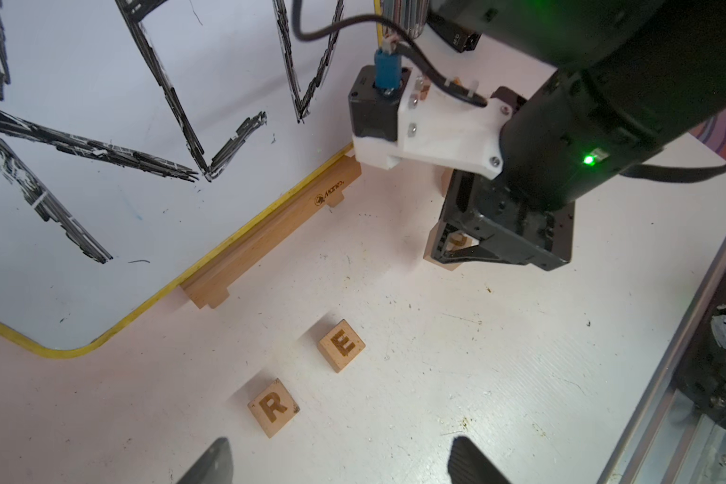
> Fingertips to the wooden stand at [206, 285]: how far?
19.4 centimeters away.
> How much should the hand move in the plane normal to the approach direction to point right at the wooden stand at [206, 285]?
Go 10.6 centimeters to the left and 3.0 centimeters down.
